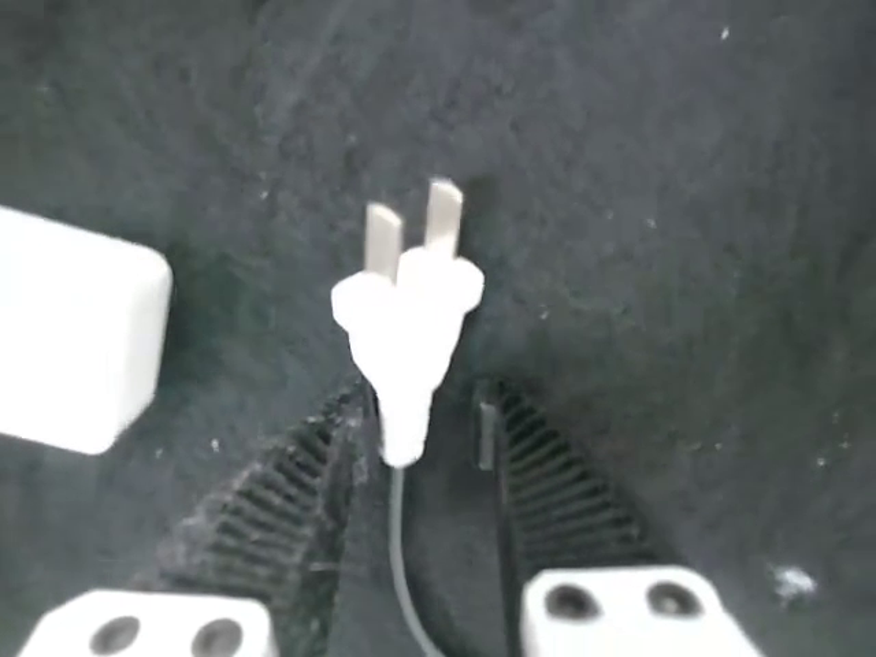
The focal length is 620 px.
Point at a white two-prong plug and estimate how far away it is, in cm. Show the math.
Pixel: (407, 308)
Opposite edges: (331, 290), (458, 338)
Size in the image = sqrt((458 - 331)^2 + (338 - 290)^2) = 136 px
Real size: about 2.4 cm
Distance = focal length * real size / size in the image = 620 * 2.4 / 136 = 10.9 cm
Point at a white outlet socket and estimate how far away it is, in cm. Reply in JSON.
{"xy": [75, 349], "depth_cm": 9.5}
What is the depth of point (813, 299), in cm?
11.1
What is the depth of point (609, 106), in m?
0.10
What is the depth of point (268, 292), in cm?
11.2
